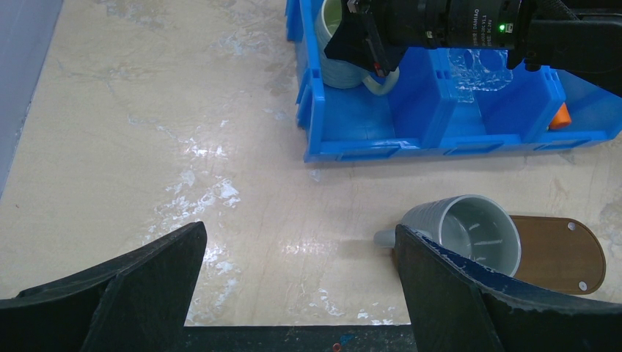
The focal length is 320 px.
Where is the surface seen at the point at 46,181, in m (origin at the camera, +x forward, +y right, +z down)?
(0.345, -0.296, 0.004)

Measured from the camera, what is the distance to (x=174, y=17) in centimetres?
43.3

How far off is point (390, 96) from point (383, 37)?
6.97 inches

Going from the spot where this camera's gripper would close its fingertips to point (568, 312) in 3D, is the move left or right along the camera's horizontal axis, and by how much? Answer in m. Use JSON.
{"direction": "right", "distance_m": 0.046}

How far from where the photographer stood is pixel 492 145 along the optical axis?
0.42 metres

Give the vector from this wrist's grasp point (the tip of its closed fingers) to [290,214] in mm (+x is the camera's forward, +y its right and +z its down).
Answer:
(241, -22, 21)

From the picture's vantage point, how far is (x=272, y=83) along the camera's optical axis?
1.425 feet

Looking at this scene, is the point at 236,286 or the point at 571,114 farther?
the point at 571,114

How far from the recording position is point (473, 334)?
74 millimetres

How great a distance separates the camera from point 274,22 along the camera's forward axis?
0.46 metres

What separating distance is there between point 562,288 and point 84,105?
0.64m

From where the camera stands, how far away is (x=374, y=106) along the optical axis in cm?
45.3

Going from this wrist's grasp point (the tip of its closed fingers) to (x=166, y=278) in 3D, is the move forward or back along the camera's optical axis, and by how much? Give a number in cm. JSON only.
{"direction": "back", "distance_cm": 4.0}

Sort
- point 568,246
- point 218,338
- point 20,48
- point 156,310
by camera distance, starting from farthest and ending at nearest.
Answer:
point 568,246 → point 20,48 → point 218,338 → point 156,310

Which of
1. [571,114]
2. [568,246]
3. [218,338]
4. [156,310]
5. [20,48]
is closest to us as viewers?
[156,310]

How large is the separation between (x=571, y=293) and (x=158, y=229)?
52.0cm

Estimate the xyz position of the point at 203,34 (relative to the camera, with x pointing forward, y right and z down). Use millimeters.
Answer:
(434, -154, -198)

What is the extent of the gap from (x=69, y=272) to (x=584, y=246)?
63.5 centimetres

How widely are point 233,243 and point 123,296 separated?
0.950 feet

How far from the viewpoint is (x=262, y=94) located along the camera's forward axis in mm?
427

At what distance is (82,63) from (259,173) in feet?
0.85

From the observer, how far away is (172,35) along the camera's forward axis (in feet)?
1.39

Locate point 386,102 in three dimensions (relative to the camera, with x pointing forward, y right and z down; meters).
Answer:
(0.459, 0.104, -0.109)

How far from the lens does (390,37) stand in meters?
0.28

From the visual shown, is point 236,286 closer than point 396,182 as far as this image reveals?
Yes

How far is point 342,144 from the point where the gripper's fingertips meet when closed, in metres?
0.23
